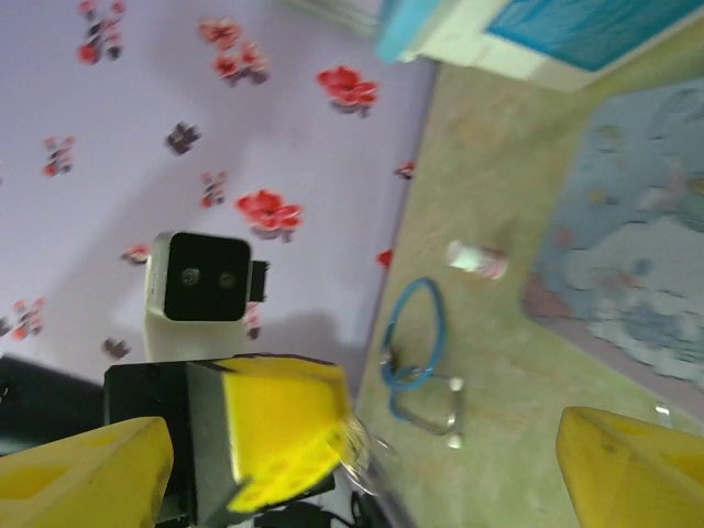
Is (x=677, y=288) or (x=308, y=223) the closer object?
(x=677, y=288)

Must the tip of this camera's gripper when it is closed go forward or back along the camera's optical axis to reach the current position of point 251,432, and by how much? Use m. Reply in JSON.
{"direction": "forward", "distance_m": 0.041}

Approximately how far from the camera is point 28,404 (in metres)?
0.205

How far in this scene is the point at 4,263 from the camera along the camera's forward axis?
668 millimetres

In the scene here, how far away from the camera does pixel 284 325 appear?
774 mm

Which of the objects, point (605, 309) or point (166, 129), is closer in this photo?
point (605, 309)

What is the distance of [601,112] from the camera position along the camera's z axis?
0.231m

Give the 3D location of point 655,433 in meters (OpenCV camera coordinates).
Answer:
(0.053, 0.030, 0.075)

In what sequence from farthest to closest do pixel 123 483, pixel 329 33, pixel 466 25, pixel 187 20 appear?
pixel 329 33 > pixel 187 20 > pixel 466 25 > pixel 123 483

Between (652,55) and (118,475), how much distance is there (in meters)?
0.389

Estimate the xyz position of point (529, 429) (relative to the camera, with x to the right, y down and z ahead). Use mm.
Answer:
(134, 126, 327)

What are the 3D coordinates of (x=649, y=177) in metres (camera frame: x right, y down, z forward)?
(0.132, -0.039, 0.191)

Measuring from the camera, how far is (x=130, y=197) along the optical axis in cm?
71.2

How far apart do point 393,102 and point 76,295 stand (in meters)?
0.652

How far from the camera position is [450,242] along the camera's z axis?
1.770 ft

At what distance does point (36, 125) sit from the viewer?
678 millimetres

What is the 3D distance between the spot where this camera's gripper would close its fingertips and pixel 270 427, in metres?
0.052

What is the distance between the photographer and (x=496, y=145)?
0.490m

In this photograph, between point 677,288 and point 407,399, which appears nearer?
point 677,288

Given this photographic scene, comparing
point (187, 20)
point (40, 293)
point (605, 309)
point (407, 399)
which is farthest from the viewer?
point (187, 20)

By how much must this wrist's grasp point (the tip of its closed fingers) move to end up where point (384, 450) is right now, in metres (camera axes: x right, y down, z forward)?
(0.037, 0.209, 0.472)

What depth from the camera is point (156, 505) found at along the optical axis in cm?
8.9

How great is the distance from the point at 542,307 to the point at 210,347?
0.178 meters

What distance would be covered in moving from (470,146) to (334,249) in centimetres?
33.0

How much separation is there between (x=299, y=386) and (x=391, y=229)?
698 mm

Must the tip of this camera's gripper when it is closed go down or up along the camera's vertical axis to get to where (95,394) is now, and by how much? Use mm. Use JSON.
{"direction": "down", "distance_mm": 33}

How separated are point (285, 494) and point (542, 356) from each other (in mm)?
245
